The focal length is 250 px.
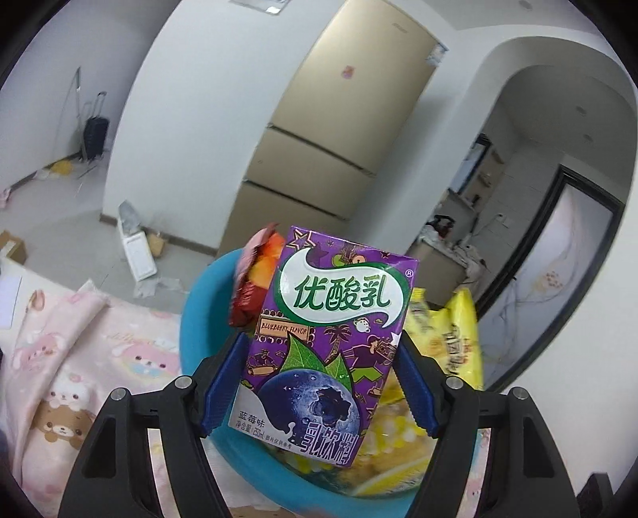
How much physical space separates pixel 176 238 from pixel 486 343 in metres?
2.589

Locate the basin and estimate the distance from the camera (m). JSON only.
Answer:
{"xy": [199, 318], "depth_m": 0.164}

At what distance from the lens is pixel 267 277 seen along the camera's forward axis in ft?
0.596

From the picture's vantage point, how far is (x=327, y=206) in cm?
106.9

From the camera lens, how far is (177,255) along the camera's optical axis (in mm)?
1452

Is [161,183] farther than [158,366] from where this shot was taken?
Yes

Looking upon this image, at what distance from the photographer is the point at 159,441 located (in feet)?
0.433

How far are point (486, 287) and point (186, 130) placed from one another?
2518mm

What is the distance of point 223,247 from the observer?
1.070 meters

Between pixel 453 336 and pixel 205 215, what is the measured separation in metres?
1.572

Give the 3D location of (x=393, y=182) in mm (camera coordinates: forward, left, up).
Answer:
(1329, -439, 505)

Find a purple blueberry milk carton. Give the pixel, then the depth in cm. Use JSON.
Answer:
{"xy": [323, 339], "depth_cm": 9.9}

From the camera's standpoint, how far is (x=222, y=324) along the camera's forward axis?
0.599ft

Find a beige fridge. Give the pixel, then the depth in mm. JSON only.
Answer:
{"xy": [339, 139], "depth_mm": 903}

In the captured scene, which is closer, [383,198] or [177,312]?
[177,312]

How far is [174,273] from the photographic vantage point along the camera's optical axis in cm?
131.8

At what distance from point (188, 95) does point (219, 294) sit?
1.451 m

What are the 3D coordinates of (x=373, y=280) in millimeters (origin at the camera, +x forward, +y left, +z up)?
(103, -23, -5)

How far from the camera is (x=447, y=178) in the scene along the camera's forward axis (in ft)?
3.915

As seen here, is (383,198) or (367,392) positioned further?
(383,198)
